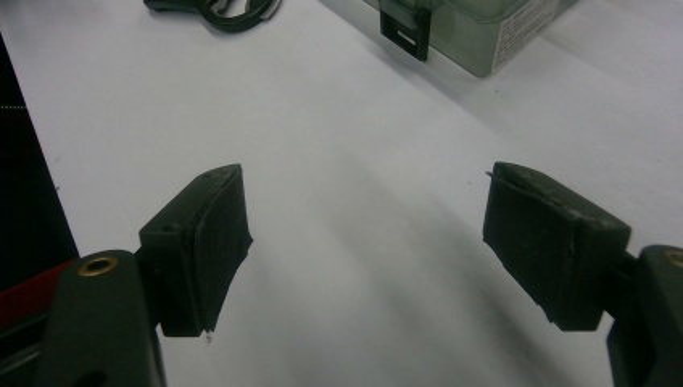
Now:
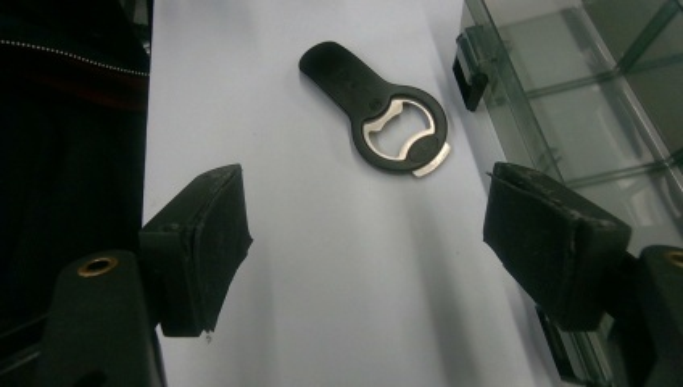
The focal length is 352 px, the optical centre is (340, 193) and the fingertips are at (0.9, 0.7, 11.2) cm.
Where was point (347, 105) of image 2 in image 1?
[190, 0]
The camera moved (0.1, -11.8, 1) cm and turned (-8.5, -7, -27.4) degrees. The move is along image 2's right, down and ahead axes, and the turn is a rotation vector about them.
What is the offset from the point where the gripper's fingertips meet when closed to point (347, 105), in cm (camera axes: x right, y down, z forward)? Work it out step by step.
Match in image 1: (190, 0)
Lens distortion: small
With the camera's turn undone = (190, 0) rotated by (8.5, 7, 27.4) degrees = (348, -109)
Parallax in y = -109 - 105 = -214 px
Pixels from centre = -109 - 193 = -302 px
Depth = (focal length · move down - pixels from centre · move ahead) / parallax = (352 · (-11.8) - (-302) · 1) / (-214) = (-4153.6 - (-302)) / (-214) = -3851.6 / (-214) = 18.0 cm
Right of the camera = (x - centre x) · depth / focal length = (347 - 340) · 18.0 / 352 = 0.4 cm
Down from the camera = (y - centre y) · depth / focal length = (105 - 193) · 18.0 / 352 = -4.5 cm
From the fingertips = (right, down, depth) - fingertips = (0.4, -4.5, 18.0) - (0.9, 0.7, 11.2) = (-0.5, -5.2, 6.8) cm
If I closed now, would that point be between the fingertips? no
